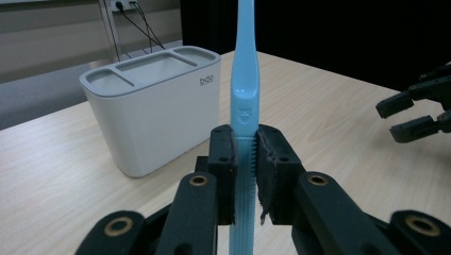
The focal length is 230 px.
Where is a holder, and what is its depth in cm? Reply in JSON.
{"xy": [154, 112], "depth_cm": 23.3}
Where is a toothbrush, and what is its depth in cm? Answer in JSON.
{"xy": [245, 96], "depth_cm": 9.4}
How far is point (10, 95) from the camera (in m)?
1.715
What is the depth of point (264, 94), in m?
0.434
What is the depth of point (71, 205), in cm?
23.8
